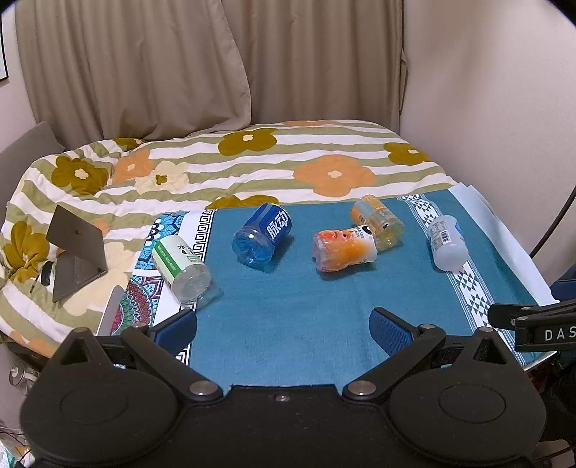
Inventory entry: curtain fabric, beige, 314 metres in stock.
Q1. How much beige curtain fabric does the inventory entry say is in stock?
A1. 314 metres

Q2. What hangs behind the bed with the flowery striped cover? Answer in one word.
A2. Curtains

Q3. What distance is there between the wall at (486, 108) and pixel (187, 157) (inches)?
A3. 49.8 inches

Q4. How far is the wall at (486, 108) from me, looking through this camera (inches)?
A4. 27.4 inches

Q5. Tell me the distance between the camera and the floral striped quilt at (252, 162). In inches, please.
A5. 39.4 inches

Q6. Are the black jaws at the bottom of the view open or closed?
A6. The jaws are open.

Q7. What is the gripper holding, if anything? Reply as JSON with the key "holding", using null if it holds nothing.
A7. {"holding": null}

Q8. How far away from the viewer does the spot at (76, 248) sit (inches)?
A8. 23.5 inches

